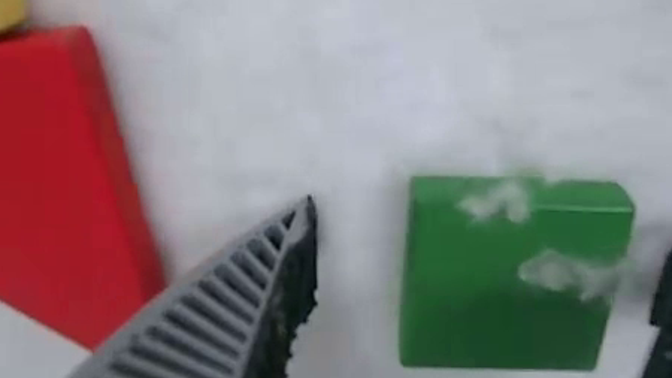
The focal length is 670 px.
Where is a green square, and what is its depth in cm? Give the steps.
Location: (512, 272)
Endpoints: (513, 369), (520, 176)
Size in pixels = √((520 − 513)² + (369 − 176)²) = 193 px
Actual size ≈ 3.5 cm
Depth = focal length × actual size ÷ size in pixels = 670 × 3.5 ÷ 193 = 12.2 cm
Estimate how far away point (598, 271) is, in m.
0.110
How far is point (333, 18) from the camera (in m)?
0.104
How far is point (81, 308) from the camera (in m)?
0.114
